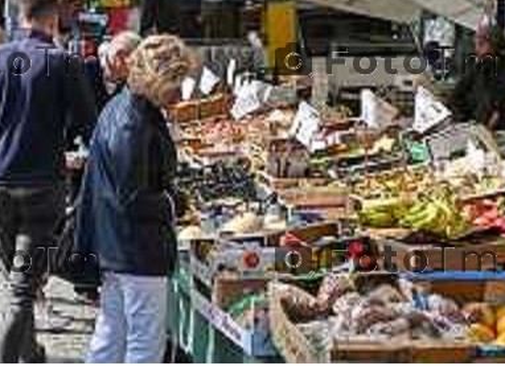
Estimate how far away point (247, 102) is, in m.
10.320
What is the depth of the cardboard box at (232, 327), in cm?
474.2
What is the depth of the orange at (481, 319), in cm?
487.1
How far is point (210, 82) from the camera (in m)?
11.570
